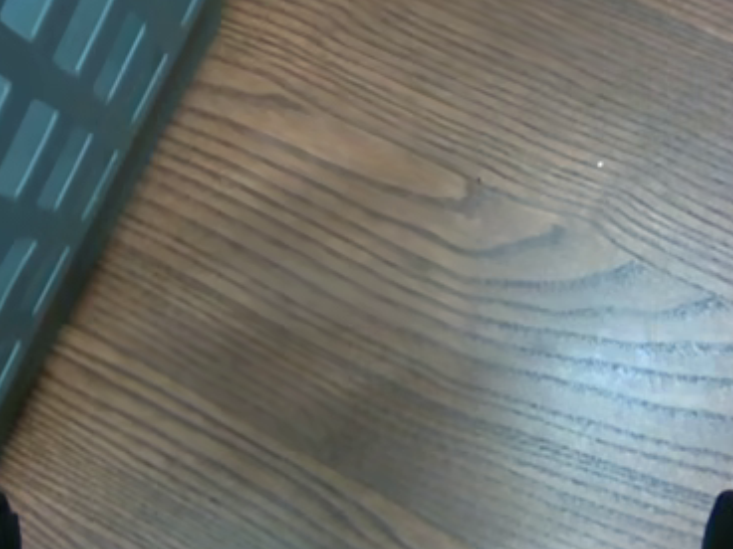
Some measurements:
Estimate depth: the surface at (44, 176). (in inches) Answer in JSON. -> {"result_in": 7.1}
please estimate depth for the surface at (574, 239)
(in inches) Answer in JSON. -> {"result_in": 9.7}
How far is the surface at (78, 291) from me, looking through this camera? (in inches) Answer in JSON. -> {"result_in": 10.1}
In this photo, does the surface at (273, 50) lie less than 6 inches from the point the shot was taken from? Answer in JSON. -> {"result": false}
